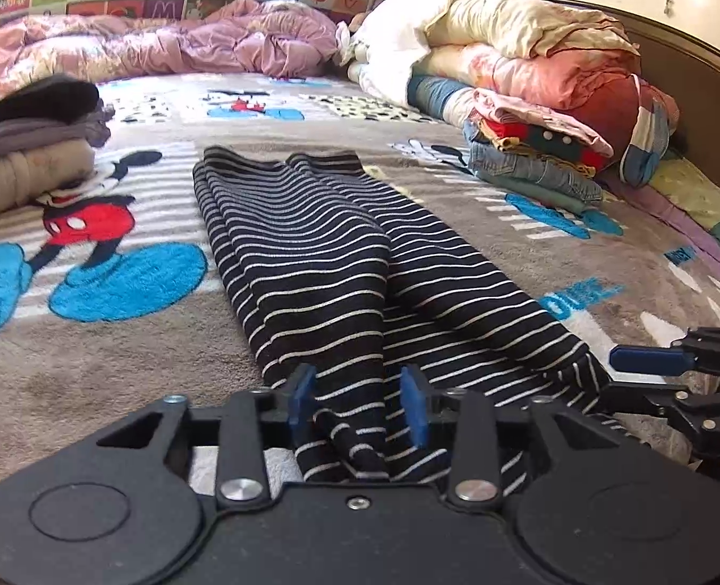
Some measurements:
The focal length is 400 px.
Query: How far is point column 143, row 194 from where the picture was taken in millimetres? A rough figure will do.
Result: roughly 332mm
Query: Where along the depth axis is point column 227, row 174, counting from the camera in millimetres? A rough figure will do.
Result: roughly 340mm
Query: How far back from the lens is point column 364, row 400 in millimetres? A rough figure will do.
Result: roughly 170mm
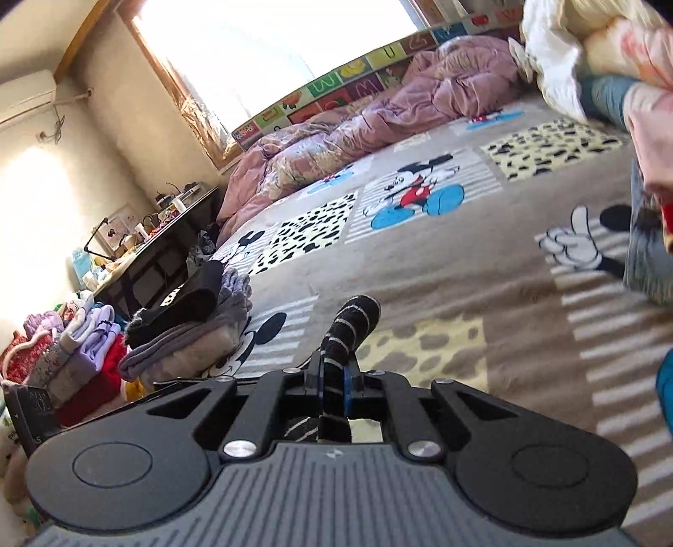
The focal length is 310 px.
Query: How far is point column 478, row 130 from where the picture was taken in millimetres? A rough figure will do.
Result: roughly 765mm
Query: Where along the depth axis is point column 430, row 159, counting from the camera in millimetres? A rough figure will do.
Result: roughly 751mm
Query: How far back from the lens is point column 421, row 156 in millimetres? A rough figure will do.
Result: roughly 813mm
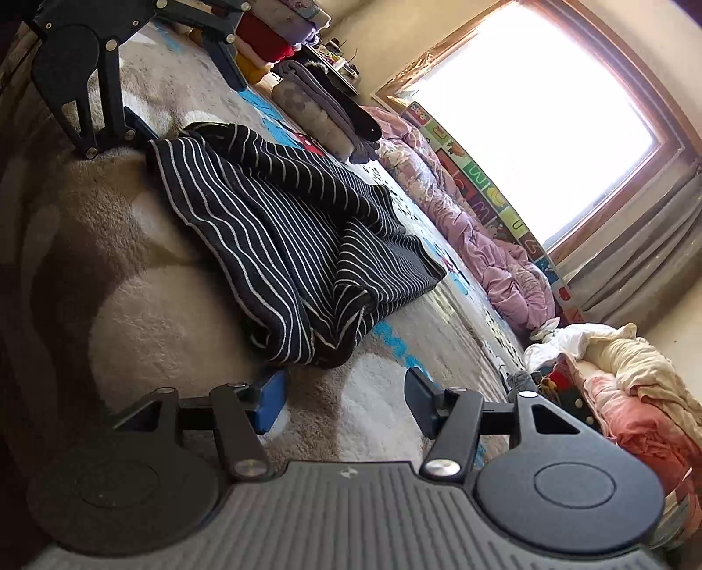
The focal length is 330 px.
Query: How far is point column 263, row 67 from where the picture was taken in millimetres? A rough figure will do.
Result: roughly 502mm
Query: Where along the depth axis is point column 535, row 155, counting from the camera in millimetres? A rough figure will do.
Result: roughly 1633mm
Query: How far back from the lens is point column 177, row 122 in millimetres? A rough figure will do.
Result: roughly 204mm
